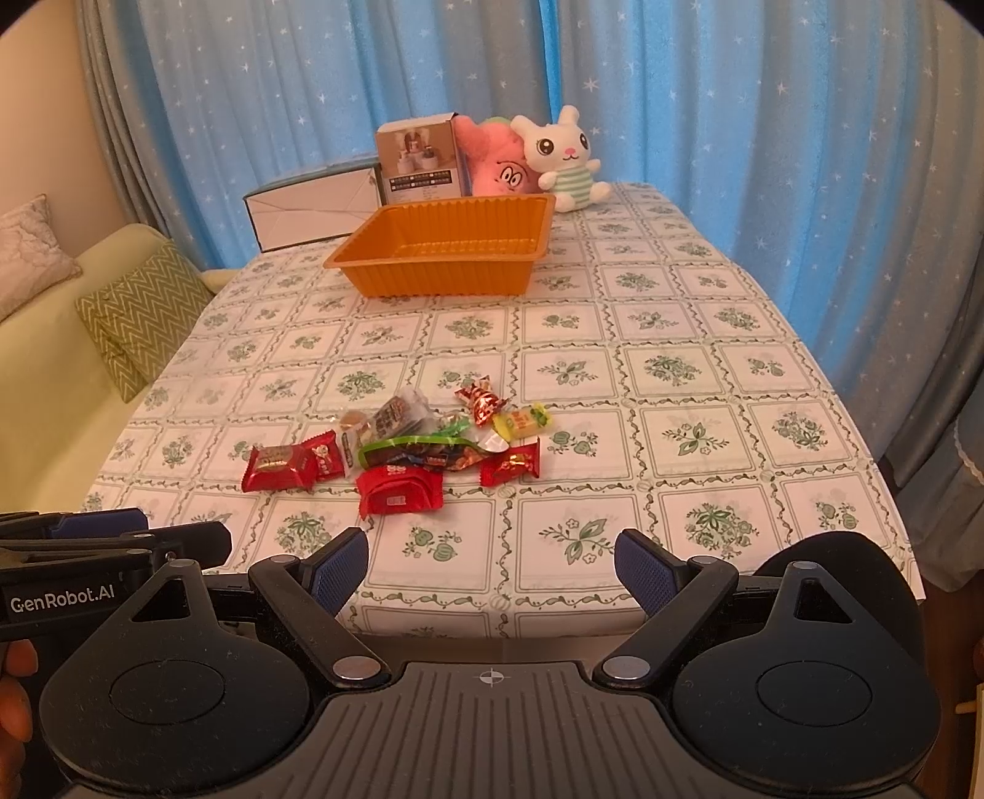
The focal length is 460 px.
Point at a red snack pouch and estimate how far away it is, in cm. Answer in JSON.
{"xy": [503, 467], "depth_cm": 33.4}
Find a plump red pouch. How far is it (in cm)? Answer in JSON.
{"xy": [387, 489], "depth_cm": 31.9}
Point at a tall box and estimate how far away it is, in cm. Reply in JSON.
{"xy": [418, 151], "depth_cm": 67.7}
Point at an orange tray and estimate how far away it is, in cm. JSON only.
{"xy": [486, 231], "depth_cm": 64.1}
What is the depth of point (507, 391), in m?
0.414
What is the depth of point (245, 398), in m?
0.460
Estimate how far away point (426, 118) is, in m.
0.670
